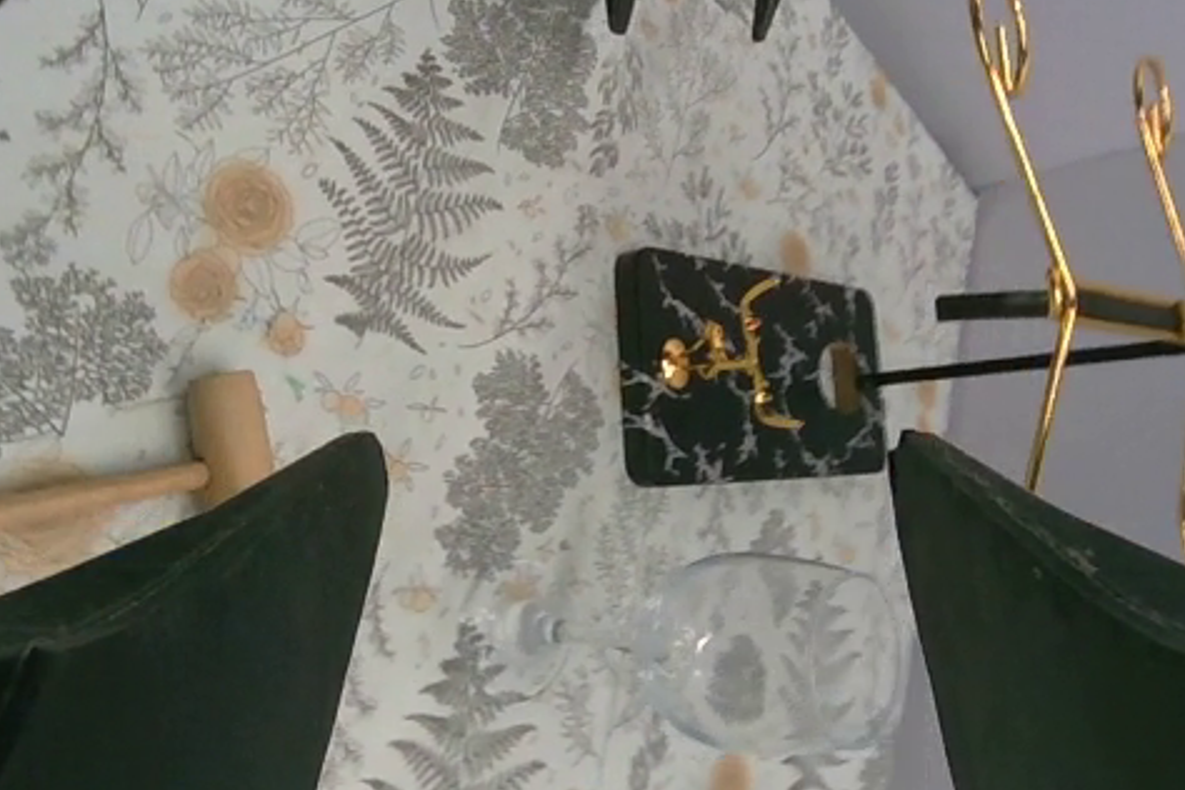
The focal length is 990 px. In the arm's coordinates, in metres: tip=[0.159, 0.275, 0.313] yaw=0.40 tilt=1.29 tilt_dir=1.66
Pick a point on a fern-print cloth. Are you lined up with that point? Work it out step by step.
Fern-print cloth: pixel (308, 121)
Where the gripper would land, going straight down: (36, 541)
Error right in the image ~ 0.080 m
Error up in the image ~ 0.193 m
Image right, in the arm's axes = (cos(yaw), sin(yaw)) = (cos(0.40), sin(0.40)) = (0.921, 0.389)
Image up, in the arm's axes = (-sin(yaw), cos(yaw)) = (-0.389, 0.921)
Move = error right * image right + error up * image up = 0.080 * (0.921, 0.389) + 0.193 * (-0.389, 0.921) = (-0.001, 0.209) m
New position = tip + move = (0.159, 0.275) + (-0.001, 0.209) = (0.158, 0.484) m
Length of the move = sqrt((-0.001)**2 + 0.209**2) = 0.209 m
Lined up (within 0.02 m)? 0.209 >= 0.02, so no
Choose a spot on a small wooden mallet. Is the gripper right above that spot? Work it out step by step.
Small wooden mallet: pixel (231, 443)
Where the gripper would land, going straight down: (36, 541)
Error right in the image ~ 0.054 m
Error up in the image ~ 0.038 m
Image right, in the arm's axes = (cos(yaw), sin(yaw)) = (cos(0.40), sin(0.40)) = (0.921, 0.389)
Image up, in the arm's axes = (-sin(yaw), cos(yaw)) = (-0.389, 0.921)
Move = error right * image right + error up * image up = 0.054 * (0.921, 0.389) + 0.038 * (-0.389, 0.921) = (0.035, 0.056) m
New position = tip + move = (0.159, 0.275) + (0.035, 0.056) = (0.194, 0.331) m
Length of the move = sqrt(0.035**2 + 0.056**2) = 0.066 m
Lined up (within 0.02 m)? 0.066 >= 0.02, so no
